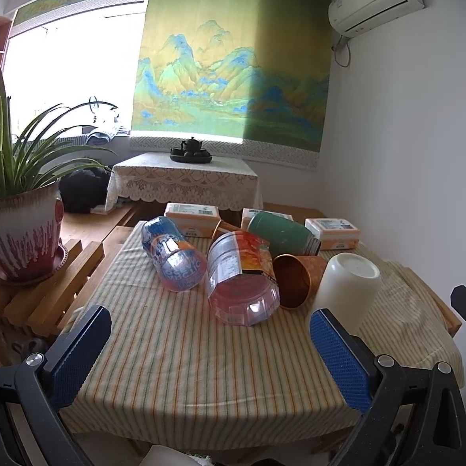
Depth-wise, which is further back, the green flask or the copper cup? the green flask
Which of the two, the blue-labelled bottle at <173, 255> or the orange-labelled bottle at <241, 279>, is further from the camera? the blue-labelled bottle
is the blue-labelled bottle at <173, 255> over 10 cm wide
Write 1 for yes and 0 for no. 0
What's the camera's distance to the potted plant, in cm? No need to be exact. 26 cm
